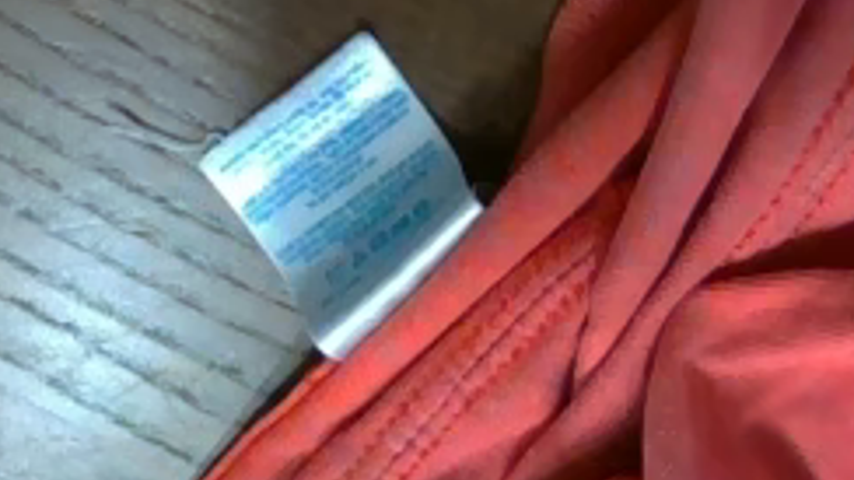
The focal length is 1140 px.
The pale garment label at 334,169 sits 17 cm from the camera.
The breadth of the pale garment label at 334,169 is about 3 cm.
